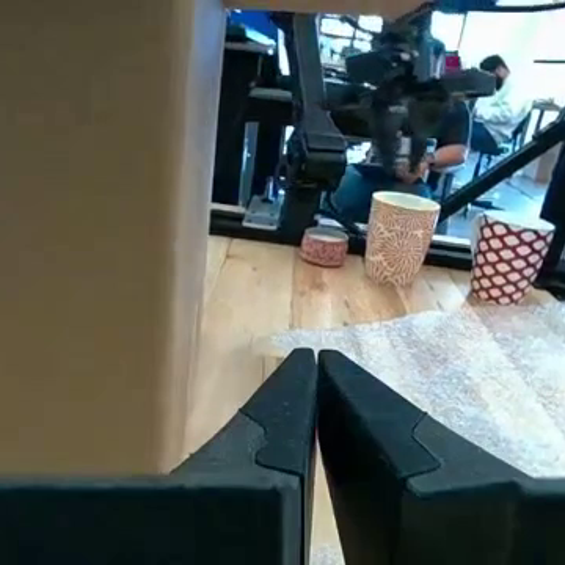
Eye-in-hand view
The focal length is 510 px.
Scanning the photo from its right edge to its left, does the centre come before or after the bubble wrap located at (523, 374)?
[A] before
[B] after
B
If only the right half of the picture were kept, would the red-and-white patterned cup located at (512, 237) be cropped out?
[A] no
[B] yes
A
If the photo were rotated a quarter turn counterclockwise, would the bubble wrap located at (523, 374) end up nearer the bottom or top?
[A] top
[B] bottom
A
